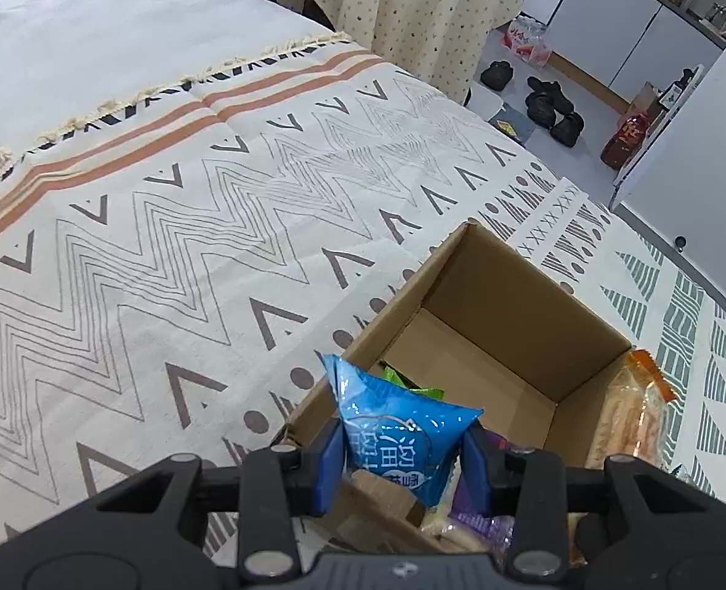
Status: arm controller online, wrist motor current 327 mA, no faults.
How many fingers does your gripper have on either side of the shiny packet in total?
There are two gripper fingers, one on each side of the packet.
camera to the open cardboard box @ [505, 340] distance pls
(in cm) Number only.
34.0
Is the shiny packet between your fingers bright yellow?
No, the shiny packet between my fingers is blue.
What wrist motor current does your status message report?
The reported wrist motor current is 327 mA.
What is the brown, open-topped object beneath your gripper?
It is an open cardboard box.
